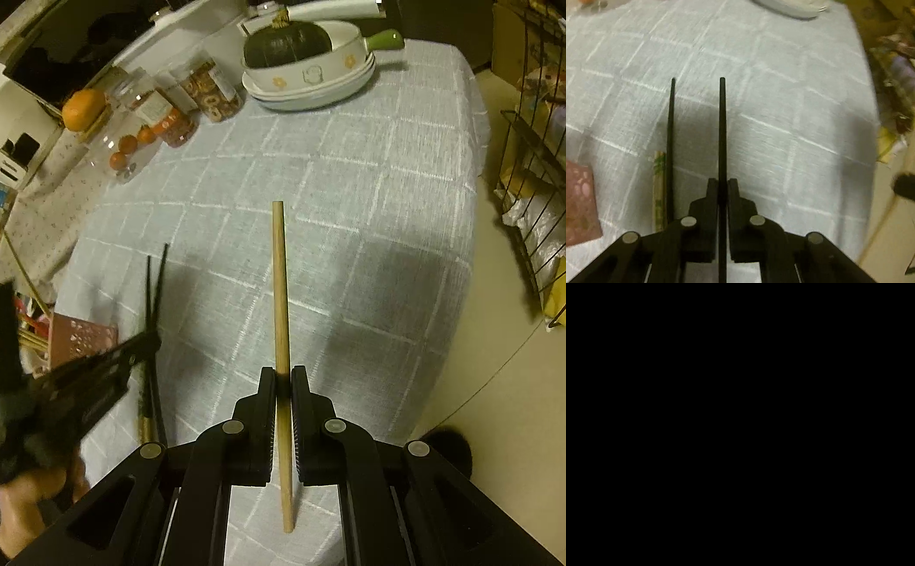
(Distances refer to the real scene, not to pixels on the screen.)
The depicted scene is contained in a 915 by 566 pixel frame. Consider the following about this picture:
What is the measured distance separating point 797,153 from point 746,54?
0.135 meters

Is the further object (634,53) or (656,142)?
(634,53)

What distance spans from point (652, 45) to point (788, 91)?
17.8 cm

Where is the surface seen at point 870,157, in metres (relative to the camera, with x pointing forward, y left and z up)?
(0.219, -0.183, -0.023)

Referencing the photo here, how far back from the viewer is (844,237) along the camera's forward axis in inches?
6.91

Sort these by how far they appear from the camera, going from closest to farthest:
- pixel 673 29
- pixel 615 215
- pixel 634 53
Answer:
pixel 615 215
pixel 634 53
pixel 673 29

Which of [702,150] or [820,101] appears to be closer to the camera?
[702,150]

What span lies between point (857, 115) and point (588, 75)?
36.2cm

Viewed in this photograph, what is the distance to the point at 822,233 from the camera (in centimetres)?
17.2

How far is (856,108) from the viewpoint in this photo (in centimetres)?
23.9

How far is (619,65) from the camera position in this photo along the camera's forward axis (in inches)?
6.92

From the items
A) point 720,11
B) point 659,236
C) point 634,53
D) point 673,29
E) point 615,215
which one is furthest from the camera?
point 720,11

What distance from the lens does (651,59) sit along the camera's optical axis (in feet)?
0.617

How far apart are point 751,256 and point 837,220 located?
15.9cm

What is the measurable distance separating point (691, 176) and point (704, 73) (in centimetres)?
11.3

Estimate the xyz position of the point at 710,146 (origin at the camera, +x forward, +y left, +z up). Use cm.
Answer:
(17.4, 2.8, -0.5)

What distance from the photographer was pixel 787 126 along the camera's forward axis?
0.201 meters

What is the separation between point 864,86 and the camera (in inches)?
10.32

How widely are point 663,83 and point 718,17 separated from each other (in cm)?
14.1

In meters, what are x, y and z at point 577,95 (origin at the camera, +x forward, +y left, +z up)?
(0.152, 0.187, 0.054)

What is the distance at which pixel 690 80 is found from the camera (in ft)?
0.626

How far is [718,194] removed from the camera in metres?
0.114

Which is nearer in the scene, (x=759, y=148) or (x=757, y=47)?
(x=759, y=148)
